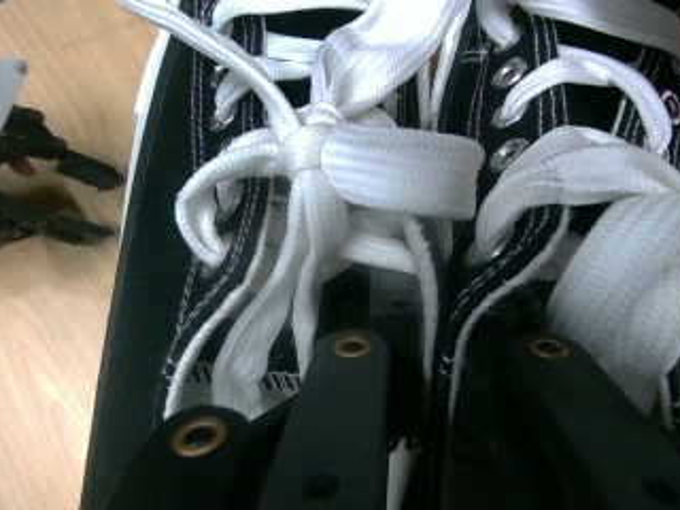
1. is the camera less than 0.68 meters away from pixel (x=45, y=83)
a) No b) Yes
b
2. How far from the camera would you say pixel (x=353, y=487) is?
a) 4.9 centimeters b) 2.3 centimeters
a
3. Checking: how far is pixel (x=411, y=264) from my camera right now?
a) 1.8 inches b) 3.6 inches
b
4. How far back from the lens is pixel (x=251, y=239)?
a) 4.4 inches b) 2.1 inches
a
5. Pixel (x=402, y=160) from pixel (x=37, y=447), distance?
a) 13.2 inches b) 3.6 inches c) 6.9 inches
a
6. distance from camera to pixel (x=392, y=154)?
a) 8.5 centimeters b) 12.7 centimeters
a
